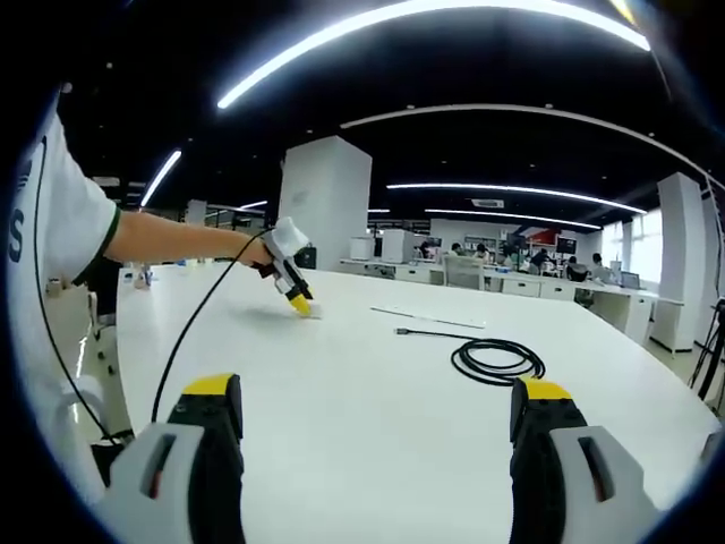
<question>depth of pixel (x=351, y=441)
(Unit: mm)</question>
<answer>167 millimetres.</answer>
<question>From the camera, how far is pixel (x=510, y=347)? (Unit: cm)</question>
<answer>36.7 centimetres.</answer>
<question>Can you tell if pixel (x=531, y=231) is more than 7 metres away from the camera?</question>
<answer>No.</answer>
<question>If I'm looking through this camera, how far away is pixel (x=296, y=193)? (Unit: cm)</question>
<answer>340.0 centimetres.</answer>
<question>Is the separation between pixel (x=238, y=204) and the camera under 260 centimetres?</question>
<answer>No.</answer>
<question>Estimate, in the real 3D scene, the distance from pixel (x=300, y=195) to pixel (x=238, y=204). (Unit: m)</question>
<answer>3.368 metres.</answer>
